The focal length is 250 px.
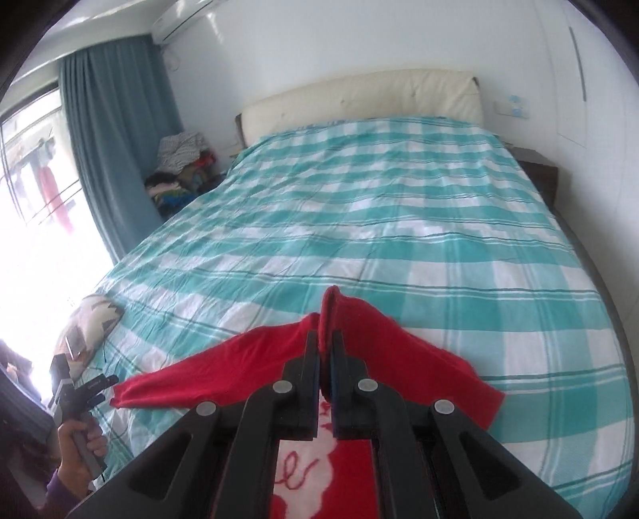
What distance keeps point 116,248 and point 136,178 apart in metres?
0.59

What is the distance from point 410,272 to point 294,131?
1277mm

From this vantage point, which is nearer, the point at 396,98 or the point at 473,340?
the point at 473,340

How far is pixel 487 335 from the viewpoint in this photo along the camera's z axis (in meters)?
0.31

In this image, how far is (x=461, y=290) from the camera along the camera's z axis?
393mm

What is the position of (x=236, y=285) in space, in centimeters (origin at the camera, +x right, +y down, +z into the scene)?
(-20.7, 2.6, 56.5)

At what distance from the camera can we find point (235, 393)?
0.35 meters

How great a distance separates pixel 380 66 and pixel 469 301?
4.923ft

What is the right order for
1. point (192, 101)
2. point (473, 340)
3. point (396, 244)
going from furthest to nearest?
point (192, 101) → point (396, 244) → point (473, 340)

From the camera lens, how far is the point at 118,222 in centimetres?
137.8

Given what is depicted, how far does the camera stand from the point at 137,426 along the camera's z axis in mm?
311

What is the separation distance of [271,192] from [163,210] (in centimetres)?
132.6

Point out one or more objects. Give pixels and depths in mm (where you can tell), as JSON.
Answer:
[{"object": "red sweater", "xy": [379, 351]}, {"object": "cream headboard", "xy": [359, 100], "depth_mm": 1161}]

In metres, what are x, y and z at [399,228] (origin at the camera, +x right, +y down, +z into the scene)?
(0.195, -0.119, 0.599)

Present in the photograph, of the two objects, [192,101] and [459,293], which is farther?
[192,101]

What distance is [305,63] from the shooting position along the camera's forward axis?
1.21 metres

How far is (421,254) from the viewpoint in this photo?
0.50m

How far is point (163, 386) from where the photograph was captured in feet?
1.26
